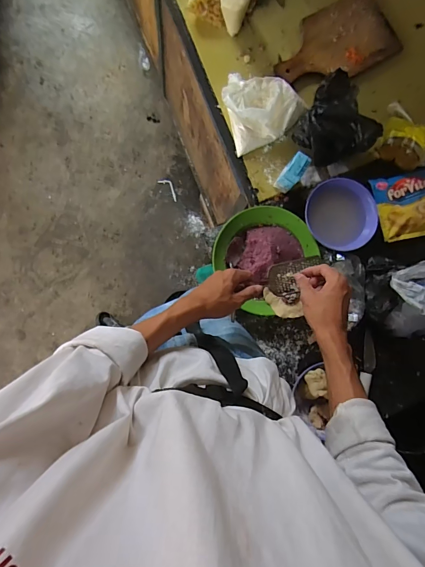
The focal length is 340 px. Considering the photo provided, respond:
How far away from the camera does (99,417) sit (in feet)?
1.213

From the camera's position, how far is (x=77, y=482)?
0.252 m

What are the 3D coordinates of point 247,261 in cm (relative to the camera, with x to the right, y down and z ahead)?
(7.1, -4.5, 69.5)

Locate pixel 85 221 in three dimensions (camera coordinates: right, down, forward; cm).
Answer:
(-52.0, -25.2, 141.0)

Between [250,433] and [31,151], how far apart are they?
1468mm

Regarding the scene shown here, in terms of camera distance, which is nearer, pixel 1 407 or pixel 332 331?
pixel 1 407

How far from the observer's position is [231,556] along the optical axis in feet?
0.671

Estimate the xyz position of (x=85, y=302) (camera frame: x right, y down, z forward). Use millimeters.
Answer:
(-519, 76, 1412)

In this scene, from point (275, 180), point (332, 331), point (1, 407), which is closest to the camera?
point (1, 407)

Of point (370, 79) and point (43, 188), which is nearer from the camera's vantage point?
point (370, 79)

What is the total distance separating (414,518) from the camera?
33.9 centimetres

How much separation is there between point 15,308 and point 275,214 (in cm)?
116.4

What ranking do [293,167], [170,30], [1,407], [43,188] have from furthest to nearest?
[43,188], [170,30], [293,167], [1,407]

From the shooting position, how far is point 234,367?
460 millimetres

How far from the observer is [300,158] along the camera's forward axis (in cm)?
66.7

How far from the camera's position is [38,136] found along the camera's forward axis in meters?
1.392

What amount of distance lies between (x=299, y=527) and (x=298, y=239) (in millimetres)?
543

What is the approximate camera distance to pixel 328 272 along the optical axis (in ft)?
1.842

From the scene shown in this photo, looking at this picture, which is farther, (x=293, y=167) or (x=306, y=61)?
(x=306, y=61)

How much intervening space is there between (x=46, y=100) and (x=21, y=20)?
35.5 cm

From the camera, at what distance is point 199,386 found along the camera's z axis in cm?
41.7

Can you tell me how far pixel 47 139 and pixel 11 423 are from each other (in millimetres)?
1418

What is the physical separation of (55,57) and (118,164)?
21.06 inches
